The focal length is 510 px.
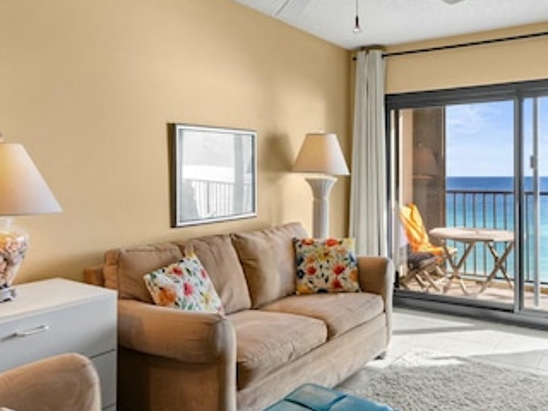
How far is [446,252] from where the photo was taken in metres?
4.97

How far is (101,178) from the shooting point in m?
2.79

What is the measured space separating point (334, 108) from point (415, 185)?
1.13 m

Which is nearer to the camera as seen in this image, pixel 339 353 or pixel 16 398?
pixel 16 398

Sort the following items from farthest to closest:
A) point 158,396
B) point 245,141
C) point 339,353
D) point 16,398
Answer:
1. point 245,141
2. point 339,353
3. point 158,396
4. point 16,398

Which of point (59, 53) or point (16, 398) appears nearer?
point (16, 398)

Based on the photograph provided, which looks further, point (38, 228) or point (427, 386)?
point (427, 386)

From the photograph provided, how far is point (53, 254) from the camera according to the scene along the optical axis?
258cm

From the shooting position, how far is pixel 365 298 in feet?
10.9

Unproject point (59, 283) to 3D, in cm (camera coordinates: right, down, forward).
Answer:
(-98, 35, 242)

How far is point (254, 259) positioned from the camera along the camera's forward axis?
10.8 feet

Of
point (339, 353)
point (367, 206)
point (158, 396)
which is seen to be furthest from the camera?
point (367, 206)

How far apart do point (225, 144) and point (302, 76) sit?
3.92ft

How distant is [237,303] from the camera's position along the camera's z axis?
3064 mm

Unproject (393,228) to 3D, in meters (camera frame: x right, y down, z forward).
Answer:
(1.18, 0.22, 4.95)

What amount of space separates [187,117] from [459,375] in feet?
7.74

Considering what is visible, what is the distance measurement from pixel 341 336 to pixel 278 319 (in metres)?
0.43

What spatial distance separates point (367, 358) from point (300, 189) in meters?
1.59

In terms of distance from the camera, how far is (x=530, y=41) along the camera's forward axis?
156 inches

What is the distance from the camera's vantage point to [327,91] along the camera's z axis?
183 inches

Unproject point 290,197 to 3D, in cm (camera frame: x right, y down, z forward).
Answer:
(15, -8, 422)

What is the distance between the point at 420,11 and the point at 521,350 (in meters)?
2.59

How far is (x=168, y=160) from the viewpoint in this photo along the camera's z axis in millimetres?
3154
